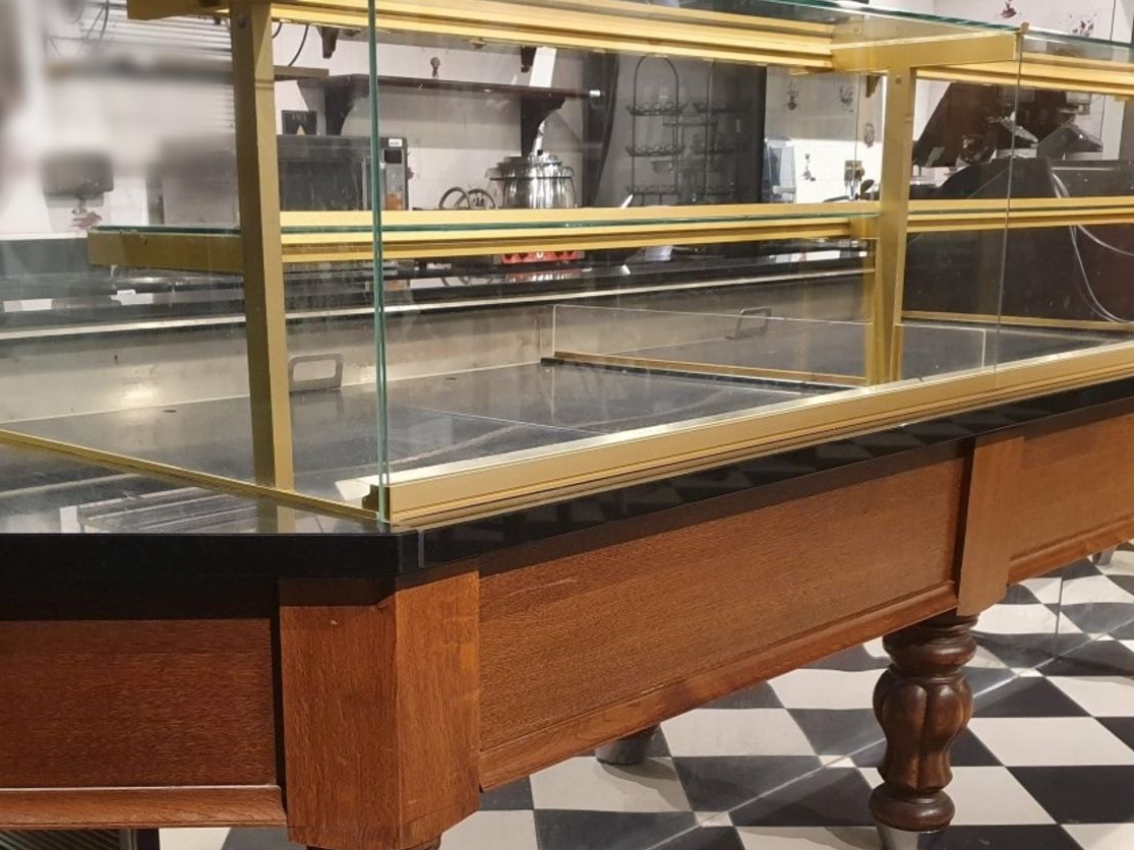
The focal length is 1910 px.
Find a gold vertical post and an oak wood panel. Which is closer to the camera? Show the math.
Gold vertical post: pixel (261, 242), depth ≈ 237.4 cm
Oak wood panel: pixel (707, 601), depth ≈ 278.3 cm
Depths: 237.4 < 278.3
Closer to the camera: gold vertical post
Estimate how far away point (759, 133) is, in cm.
306.6
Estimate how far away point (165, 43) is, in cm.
243.5
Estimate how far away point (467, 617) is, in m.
2.412
